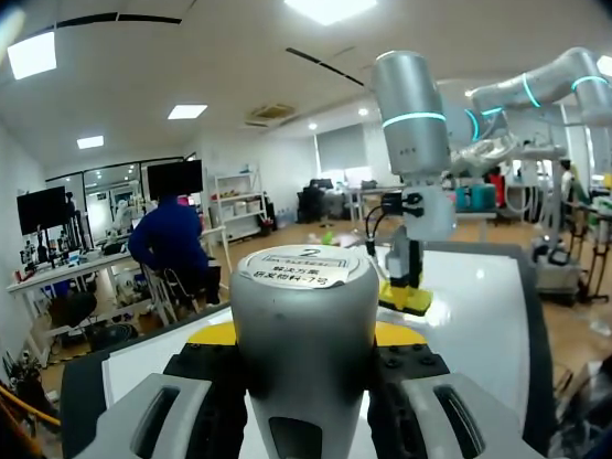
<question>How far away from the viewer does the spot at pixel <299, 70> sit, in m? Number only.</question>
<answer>2.644</answer>
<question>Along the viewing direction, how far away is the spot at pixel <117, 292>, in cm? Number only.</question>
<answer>236.0</answer>
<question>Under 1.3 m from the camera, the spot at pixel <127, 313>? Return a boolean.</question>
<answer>False</answer>
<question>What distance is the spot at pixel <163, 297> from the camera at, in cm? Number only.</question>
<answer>173.2</answer>
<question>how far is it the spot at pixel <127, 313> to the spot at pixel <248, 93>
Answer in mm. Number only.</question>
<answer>3522</answer>
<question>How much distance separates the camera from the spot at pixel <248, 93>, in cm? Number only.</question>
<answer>319.8</answer>
